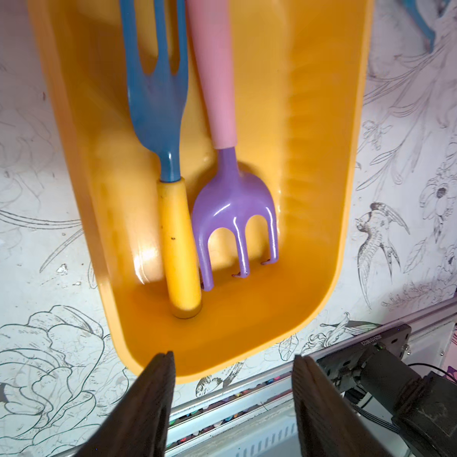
Cropping in from just one edge, from which edge, top or bottom, would the purple rake at 234,209 survive longer than the blue rake at 154,98?
=> Top
Asked which side of the purple rake at 234,209 the blue rake at 154,98 is on, which answer would be the truth, left or right?
=> Left
Suppose the image is mirrored top-to-bottom; is the purple rake at 234,209 then positioned higher in it than the blue rake at 154,98?
=> Yes
